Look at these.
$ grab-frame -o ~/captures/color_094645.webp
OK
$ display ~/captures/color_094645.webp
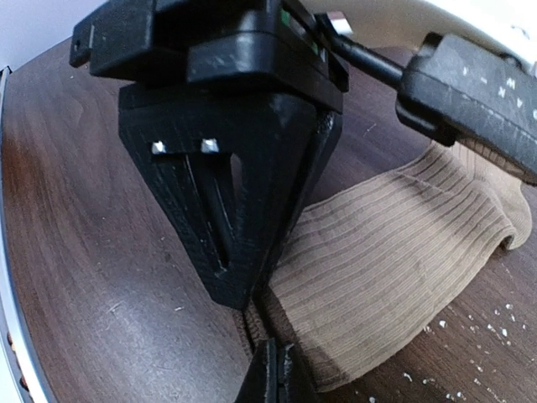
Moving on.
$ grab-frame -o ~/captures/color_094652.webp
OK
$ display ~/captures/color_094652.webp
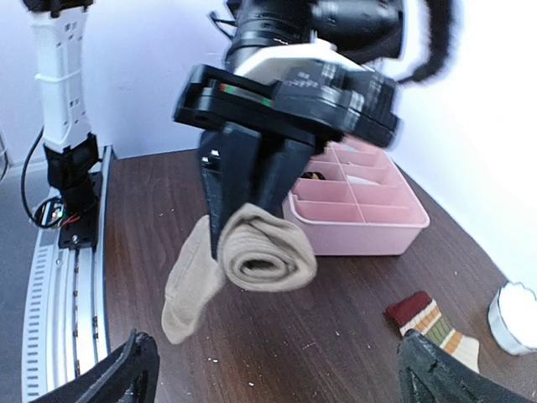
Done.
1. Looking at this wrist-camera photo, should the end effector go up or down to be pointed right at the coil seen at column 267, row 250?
up
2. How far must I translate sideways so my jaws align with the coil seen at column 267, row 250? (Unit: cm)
0.4 cm to the left
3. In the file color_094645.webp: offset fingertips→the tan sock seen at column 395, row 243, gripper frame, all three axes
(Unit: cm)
5.8 cm to the right, 1.5 cm up and 4.8 cm forward
